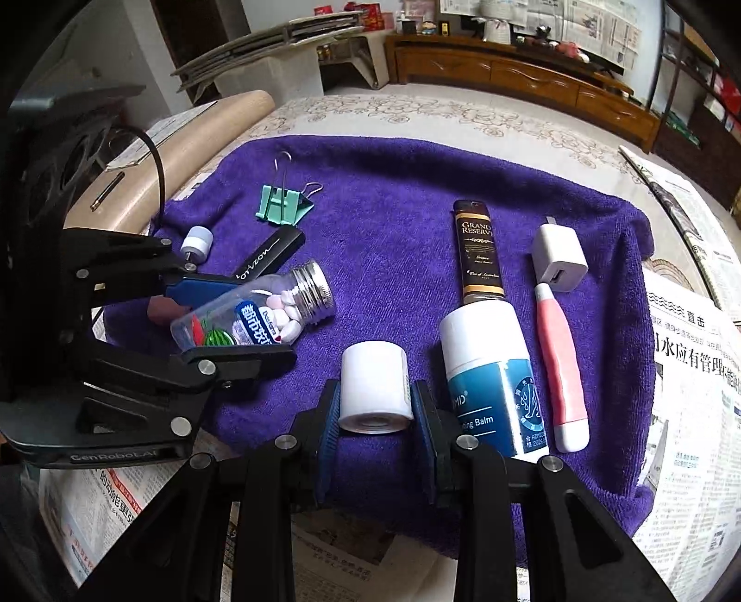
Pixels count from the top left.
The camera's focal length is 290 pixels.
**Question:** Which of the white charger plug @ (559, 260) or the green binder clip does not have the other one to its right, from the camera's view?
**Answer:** the white charger plug

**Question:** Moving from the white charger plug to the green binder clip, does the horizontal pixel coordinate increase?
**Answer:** no

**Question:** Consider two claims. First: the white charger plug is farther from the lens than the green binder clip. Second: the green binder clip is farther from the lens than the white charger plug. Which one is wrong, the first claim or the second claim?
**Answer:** the first claim

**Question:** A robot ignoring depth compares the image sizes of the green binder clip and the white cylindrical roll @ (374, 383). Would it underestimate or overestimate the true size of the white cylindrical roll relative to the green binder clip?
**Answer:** overestimate

